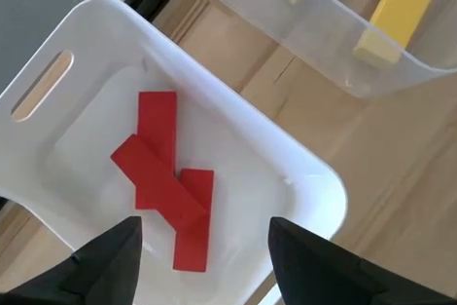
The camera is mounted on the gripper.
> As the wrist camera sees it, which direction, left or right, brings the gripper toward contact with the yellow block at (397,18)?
right
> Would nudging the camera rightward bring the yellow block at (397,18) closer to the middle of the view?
yes
